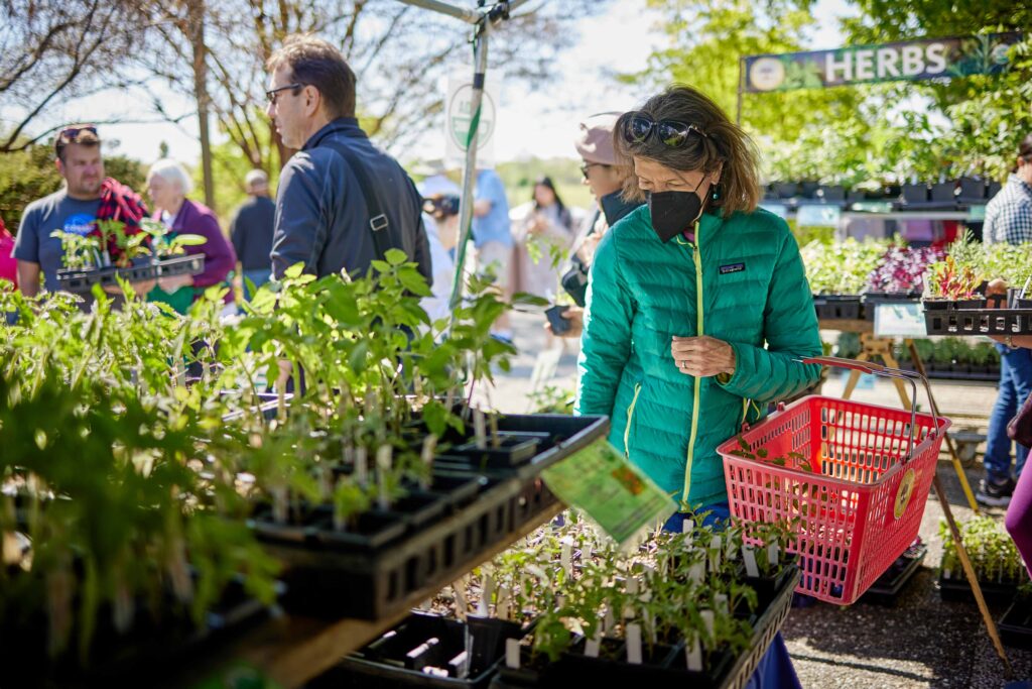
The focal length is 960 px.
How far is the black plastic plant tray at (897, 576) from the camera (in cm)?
402.3
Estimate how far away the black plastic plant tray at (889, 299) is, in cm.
421.5
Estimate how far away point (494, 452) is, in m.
1.54
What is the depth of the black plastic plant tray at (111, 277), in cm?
338.7
